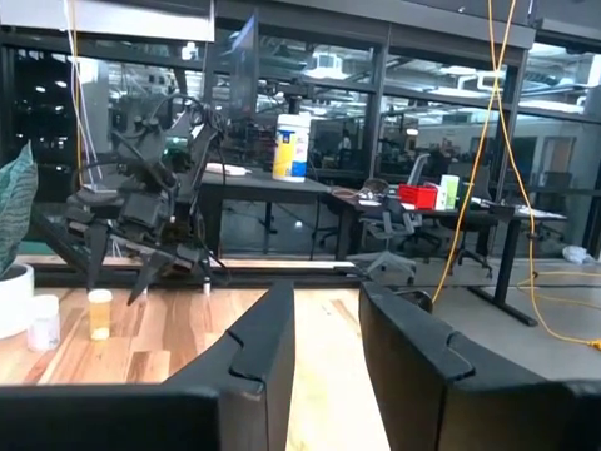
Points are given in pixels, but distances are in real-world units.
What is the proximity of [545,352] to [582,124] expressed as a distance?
2.97m

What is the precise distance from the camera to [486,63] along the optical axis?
3.80 metres

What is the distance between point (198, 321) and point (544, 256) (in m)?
4.76

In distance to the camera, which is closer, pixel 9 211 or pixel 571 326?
pixel 9 211

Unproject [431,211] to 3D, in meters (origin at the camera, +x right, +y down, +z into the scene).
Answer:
(0.831, -0.092, 2.588)

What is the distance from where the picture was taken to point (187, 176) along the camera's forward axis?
0.66 metres

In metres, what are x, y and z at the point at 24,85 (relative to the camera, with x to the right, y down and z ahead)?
(-2.191, -1.107, 3.145)

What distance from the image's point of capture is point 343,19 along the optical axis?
350.2 centimetres

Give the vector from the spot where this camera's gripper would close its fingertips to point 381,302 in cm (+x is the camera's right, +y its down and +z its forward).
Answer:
(0.9, -0.2, -2.0)

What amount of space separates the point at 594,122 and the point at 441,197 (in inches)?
110.91

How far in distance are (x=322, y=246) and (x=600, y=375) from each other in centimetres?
215.9

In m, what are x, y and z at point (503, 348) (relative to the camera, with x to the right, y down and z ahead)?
(1.225, 0.744, 2.443)

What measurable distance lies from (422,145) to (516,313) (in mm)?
1702

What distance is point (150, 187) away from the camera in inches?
22.41

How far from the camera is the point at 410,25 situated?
3.60 m

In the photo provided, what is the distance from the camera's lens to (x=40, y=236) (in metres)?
0.64

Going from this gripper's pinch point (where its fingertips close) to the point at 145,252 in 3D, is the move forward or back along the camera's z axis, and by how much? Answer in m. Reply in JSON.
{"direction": "forward", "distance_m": 0.461}

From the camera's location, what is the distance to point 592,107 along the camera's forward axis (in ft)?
14.04

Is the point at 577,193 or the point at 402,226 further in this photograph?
the point at 577,193

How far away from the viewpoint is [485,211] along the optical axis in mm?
2783

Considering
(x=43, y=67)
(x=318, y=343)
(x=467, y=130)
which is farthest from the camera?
(x=467, y=130)

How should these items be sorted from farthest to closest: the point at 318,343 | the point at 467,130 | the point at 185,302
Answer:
the point at 467,130 > the point at 185,302 > the point at 318,343

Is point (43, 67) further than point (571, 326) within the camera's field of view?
Yes

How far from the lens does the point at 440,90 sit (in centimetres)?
380.1

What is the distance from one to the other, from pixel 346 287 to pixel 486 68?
3783 millimetres

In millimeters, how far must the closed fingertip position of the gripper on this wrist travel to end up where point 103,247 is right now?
503

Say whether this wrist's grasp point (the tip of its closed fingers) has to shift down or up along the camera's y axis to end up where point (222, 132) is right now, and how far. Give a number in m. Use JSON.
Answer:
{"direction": "up", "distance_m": 0.208}
